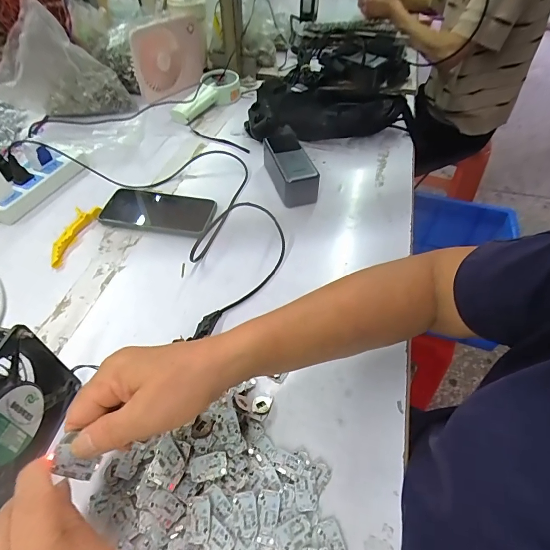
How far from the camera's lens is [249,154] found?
63.1cm

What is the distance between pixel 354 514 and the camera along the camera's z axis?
299 millimetres

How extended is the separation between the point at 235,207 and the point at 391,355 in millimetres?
262

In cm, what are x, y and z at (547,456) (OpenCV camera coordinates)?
(14.5, 9.7, 19.3)

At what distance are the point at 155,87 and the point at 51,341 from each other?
0.590 meters

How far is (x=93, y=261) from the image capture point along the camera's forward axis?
48.1 cm

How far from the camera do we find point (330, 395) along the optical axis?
36.2 cm

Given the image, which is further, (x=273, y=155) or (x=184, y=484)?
(x=273, y=155)

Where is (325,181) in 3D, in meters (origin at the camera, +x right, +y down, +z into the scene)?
(0.083, -0.154, 0.590)

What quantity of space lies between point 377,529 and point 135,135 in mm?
680

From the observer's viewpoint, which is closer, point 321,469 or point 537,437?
point 537,437

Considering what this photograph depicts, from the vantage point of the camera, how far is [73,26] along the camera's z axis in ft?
2.502

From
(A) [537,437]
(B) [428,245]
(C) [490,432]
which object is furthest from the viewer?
(B) [428,245]

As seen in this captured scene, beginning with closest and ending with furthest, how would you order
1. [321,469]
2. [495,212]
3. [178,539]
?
[178,539] → [321,469] → [495,212]

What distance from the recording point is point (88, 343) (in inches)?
15.93

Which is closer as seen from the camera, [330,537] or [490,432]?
[490,432]

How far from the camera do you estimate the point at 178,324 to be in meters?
0.422

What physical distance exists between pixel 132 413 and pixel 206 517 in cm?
11.5

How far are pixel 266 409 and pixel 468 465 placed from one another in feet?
0.588

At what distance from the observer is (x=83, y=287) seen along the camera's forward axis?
1.477 feet

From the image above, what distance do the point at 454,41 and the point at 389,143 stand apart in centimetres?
67.6

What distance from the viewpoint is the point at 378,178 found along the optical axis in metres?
0.605

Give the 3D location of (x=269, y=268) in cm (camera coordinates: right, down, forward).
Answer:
(-0.8, -0.9, 47.5)
